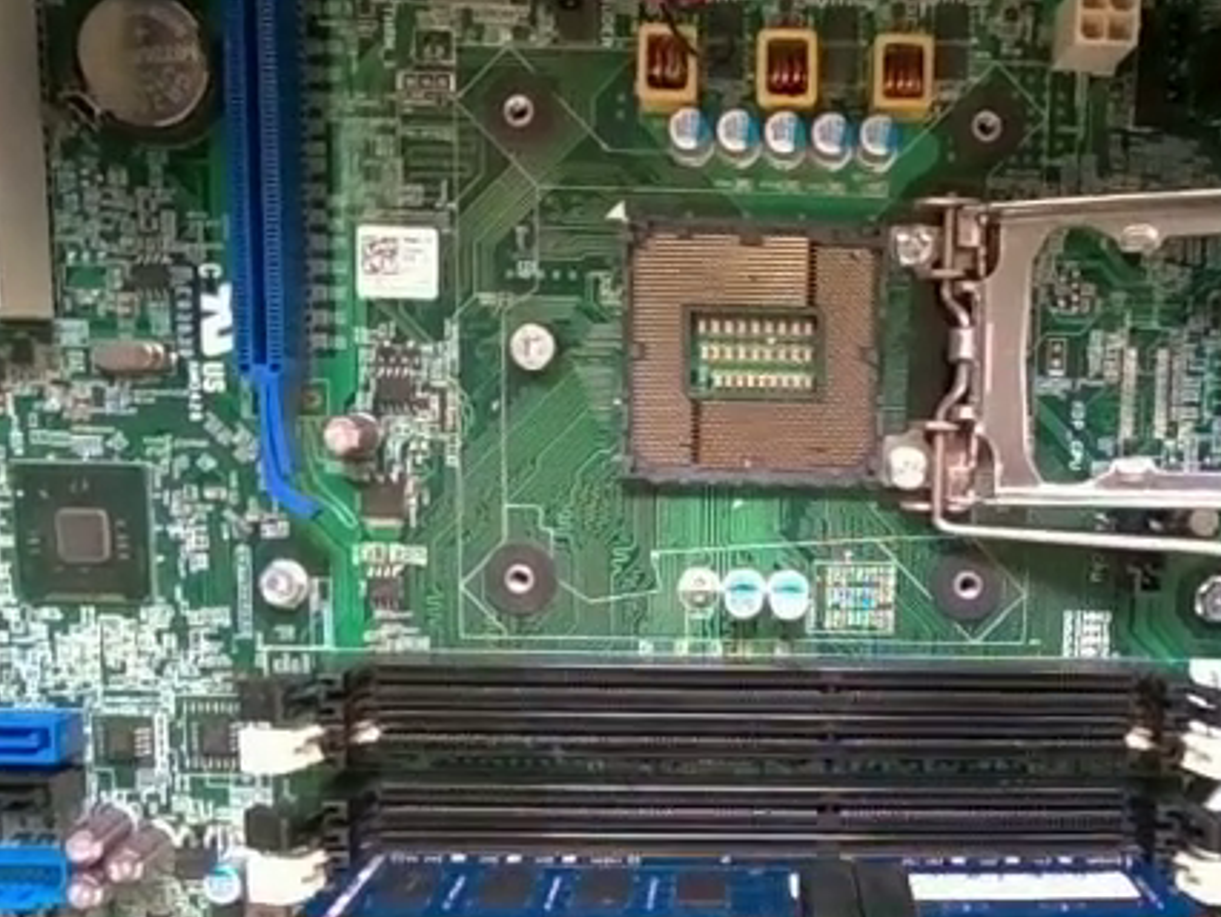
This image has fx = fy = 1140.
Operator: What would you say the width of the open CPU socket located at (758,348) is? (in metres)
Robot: roughly 0.040 m
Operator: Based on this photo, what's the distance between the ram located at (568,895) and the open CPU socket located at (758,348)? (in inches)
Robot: roughly 3.6 in
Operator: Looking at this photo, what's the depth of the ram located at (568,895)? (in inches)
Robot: roughly 6.9 in
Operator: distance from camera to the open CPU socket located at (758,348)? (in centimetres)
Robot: roughly 18.4 cm
